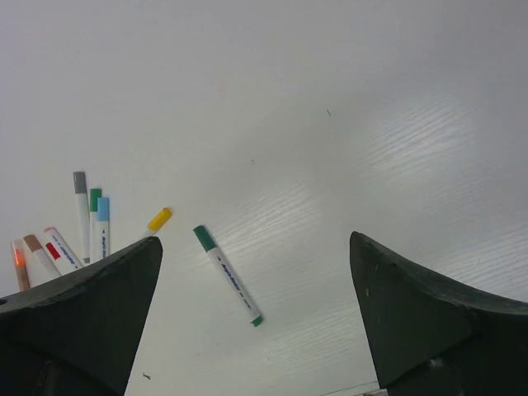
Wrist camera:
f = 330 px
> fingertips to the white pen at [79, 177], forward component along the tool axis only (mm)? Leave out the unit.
221
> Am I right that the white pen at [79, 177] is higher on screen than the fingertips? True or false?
true
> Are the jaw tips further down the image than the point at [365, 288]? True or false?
false
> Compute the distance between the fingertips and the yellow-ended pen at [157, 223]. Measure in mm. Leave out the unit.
268
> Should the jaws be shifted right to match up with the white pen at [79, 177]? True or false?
false
